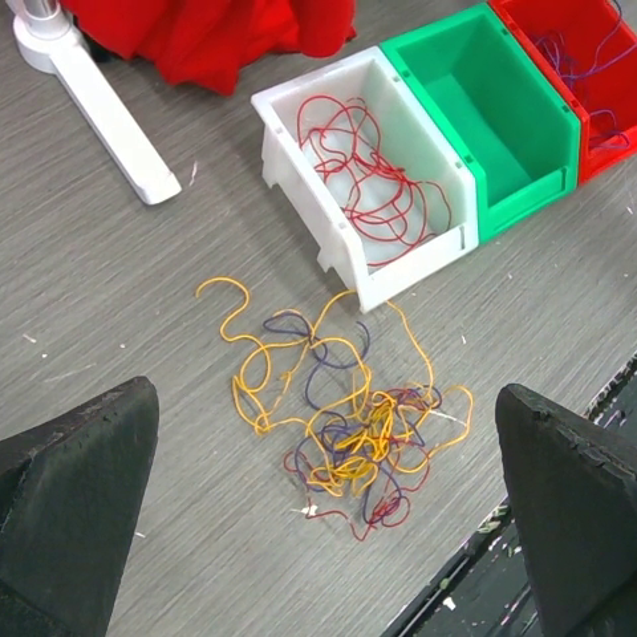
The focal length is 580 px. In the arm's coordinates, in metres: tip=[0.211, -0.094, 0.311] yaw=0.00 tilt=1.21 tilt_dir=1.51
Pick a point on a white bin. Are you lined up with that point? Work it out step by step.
White bin: pixel (364, 78)
Going straight down, the gripper lands at: (265, 476)
Error right in the image ≈ 0.067 m
Error up in the image ≈ 0.319 m
Image right, in the arm's axes = (cos(yaw), sin(yaw)) = (cos(0.00), sin(0.00)) = (1.000, 0.000)
Image up, in the arm's axes = (-sin(yaw), cos(yaw)) = (0.000, 1.000)
Move = error right × image right + error up × image up = 0.067 × (1.000, 0.000) + 0.319 × (0.000, 1.000) = (0.067, 0.319) m
New position = tip + move = (0.211, -0.094) + (0.067, 0.319) = (0.278, 0.225) m
Length of the move = √(0.067² + 0.319²) = 0.326 m
Lined up (within 0.02 m)? 0.326 ≥ 0.02, so no
